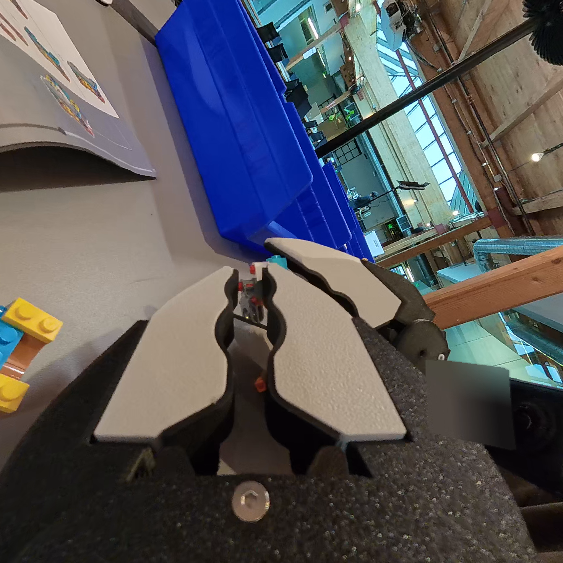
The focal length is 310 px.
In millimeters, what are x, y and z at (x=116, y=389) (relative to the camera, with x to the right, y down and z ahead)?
(-39, 25, 68)

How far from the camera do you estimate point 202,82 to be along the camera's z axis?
1.040 feet

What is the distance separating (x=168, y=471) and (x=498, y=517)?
0.187 ft

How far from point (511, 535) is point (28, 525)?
0.257ft

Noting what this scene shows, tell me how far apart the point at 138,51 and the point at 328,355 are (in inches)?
14.52

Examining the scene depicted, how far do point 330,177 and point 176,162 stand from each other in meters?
0.360

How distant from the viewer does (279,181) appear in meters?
0.269

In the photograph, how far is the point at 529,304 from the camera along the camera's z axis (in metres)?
4.390

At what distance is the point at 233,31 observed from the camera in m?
0.303

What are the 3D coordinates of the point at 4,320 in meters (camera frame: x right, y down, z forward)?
(-0.087, 0.012, 0.087)

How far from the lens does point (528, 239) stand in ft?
14.086

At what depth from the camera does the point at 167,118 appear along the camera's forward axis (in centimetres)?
29.9

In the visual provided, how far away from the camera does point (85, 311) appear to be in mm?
132

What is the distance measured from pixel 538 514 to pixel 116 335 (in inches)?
15.57

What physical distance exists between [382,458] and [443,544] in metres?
0.016

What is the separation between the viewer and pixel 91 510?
45mm

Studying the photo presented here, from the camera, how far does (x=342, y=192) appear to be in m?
0.561

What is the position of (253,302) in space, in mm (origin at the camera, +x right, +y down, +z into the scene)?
(-15, 10, 148)
